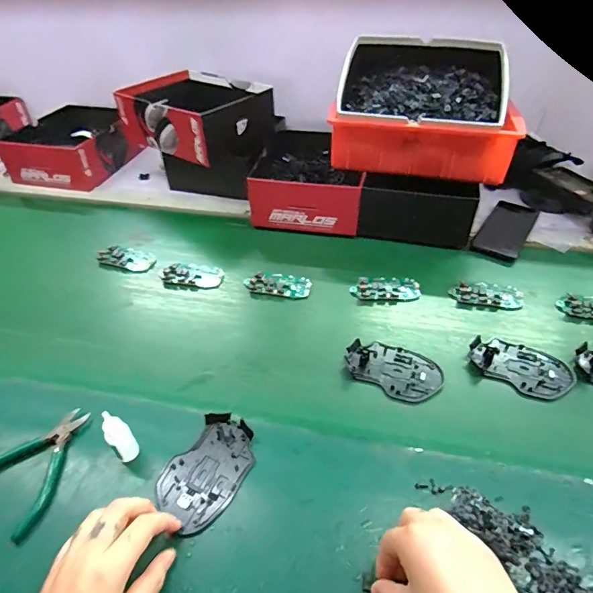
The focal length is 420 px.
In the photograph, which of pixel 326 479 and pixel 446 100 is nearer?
pixel 326 479

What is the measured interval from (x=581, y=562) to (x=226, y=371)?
0.393 m

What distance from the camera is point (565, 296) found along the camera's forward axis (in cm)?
60.4

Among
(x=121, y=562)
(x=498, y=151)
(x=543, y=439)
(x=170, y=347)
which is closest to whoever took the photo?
(x=121, y=562)

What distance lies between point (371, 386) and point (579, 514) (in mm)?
227

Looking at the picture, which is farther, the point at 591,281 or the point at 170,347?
the point at 591,281

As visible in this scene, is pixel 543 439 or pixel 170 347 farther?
pixel 170 347

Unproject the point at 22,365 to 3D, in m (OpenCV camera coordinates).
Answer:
(-0.341, 0.086, 0.524)

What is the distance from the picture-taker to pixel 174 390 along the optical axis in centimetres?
49.7

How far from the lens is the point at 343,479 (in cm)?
42.0

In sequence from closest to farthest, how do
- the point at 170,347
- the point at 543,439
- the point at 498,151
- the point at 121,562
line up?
the point at 121,562 < the point at 543,439 < the point at 170,347 < the point at 498,151

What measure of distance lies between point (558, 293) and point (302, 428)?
1.445 feet

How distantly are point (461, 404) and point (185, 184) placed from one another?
0.647 metres

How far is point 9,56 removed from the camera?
104.4 centimetres

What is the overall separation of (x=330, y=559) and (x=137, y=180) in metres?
0.791

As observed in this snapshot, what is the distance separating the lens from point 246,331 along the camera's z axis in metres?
0.574

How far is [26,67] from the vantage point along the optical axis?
3.519 feet

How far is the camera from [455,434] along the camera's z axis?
0.452 m

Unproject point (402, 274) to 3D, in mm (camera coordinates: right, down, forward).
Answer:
(166, -35, 656)

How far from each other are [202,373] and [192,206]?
0.408 metres

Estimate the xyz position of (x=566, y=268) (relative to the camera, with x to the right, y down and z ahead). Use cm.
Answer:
(42.3, -4.4, 66.0)

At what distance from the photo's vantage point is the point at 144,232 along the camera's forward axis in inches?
29.41

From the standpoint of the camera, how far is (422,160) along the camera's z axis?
66.5cm
